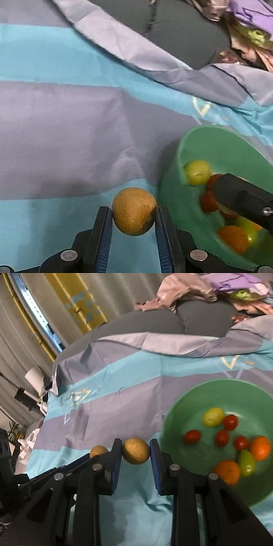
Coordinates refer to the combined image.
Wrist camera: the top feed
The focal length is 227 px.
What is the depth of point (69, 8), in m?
0.393
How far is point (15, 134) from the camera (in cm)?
24.7
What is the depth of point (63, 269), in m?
0.069
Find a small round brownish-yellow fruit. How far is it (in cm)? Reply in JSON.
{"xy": [135, 211], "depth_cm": 11.9}
